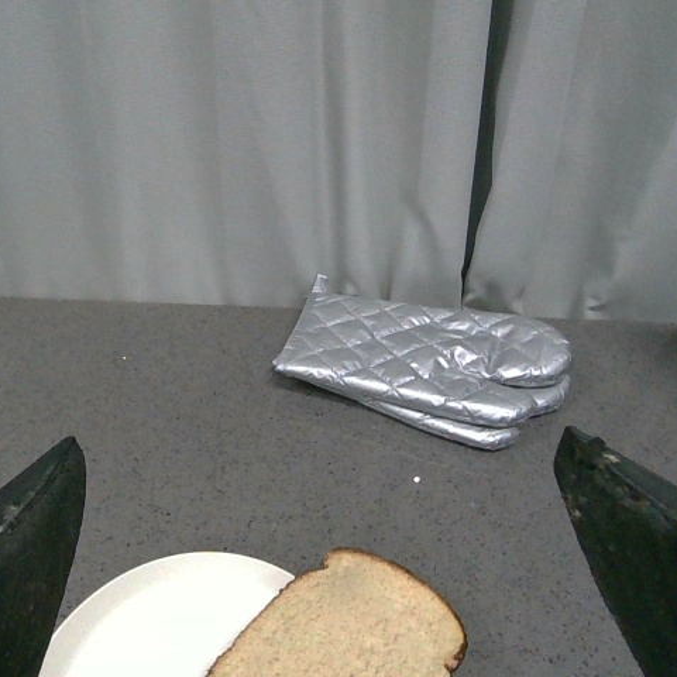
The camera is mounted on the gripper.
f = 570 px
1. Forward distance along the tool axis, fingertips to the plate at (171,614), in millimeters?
136 millimeters in the pointing direction.
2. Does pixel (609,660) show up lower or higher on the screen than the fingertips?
Pixel (609,660) is lower in the image.
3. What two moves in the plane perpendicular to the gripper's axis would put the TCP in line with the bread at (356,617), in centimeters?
Move 4.4 centimeters to the right and 22.2 centimeters down.
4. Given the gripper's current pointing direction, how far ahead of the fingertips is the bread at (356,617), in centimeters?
11.8 centimeters or so.
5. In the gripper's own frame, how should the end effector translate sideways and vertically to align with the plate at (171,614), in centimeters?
The sideways and vertical offset from the gripper's axis to the plate at (171,614) is 6.5 centimeters to the left and 24.6 centimeters down.
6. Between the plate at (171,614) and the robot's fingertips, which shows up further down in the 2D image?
In the 2D image, the plate at (171,614) appears further down.
